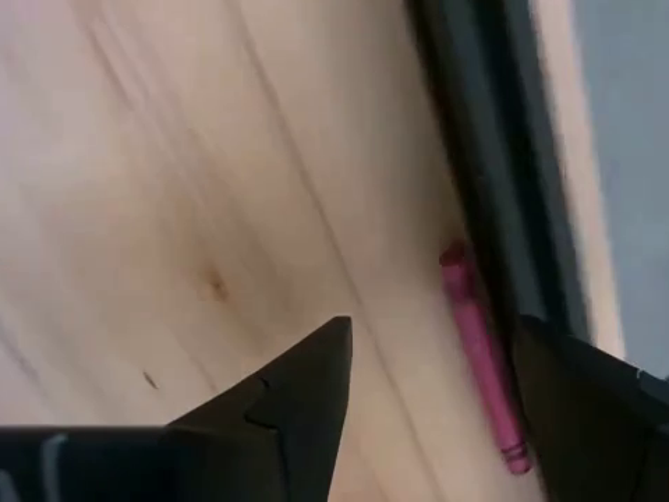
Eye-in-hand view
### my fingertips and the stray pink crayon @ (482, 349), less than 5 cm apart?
yes

